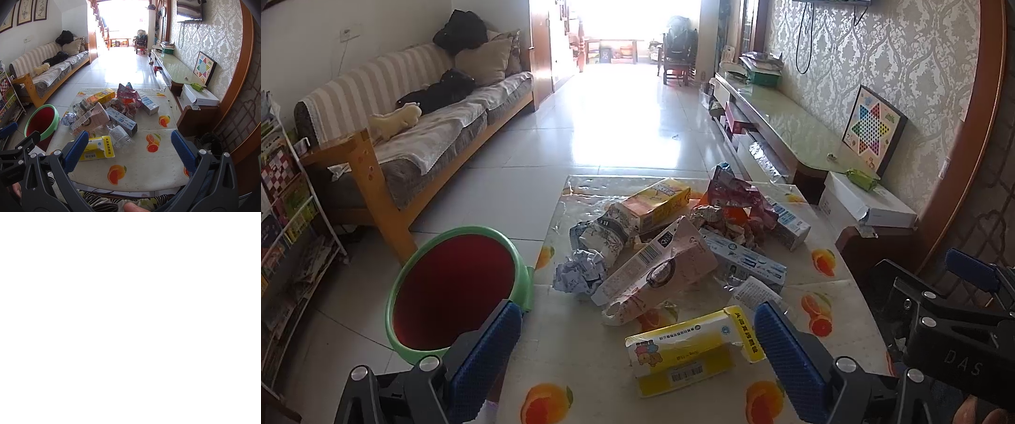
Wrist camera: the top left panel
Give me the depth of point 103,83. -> about 154.4 cm
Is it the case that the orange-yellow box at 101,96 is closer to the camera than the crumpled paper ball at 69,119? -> no
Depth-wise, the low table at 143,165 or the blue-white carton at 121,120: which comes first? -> the low table
